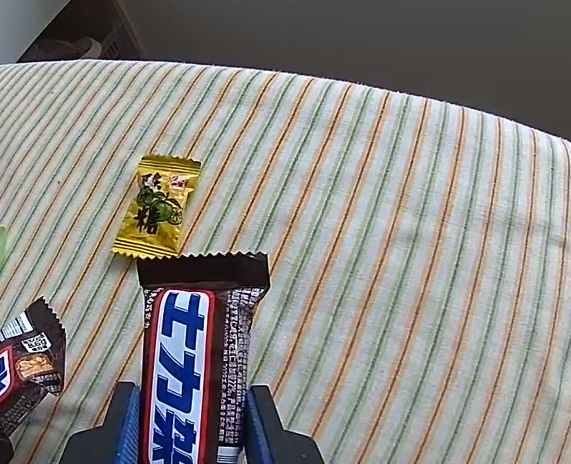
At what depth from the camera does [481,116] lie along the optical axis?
0.194 metres

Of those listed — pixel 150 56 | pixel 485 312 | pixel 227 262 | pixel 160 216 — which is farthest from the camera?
pixel 150 56

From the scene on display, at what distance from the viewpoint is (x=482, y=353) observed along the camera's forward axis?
0.143 m

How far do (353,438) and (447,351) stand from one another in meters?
0.044

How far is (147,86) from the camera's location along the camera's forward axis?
0.219 meters

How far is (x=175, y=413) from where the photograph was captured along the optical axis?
10.4 cm

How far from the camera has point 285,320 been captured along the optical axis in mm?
154

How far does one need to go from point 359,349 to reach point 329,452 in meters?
0.037

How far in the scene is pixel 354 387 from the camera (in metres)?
0.141

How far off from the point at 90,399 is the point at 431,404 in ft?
0.405

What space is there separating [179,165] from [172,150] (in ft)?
0.052

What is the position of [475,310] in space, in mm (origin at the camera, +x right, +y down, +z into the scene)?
(71, 26, 150)

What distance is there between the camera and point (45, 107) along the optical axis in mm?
223

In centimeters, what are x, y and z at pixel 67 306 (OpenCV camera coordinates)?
(-8.9, 3.0, 16.3)

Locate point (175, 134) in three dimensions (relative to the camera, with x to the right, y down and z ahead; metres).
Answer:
(-0.050, -0.047, 0.200)

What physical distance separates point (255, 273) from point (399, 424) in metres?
0.071

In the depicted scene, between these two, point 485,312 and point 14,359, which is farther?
point 485,312

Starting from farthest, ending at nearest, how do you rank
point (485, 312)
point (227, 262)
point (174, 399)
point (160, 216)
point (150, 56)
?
point (150, 56)
point (160, 216)
point (485, 312)
point (227, 262)
point (174, 399)

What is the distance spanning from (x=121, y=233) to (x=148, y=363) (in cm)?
7.6

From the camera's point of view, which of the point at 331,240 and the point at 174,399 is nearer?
the point at 174,399

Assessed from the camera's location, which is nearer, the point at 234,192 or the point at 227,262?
the point at 227,262

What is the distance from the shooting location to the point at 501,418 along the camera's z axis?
131mm

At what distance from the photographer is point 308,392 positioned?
0.142 m
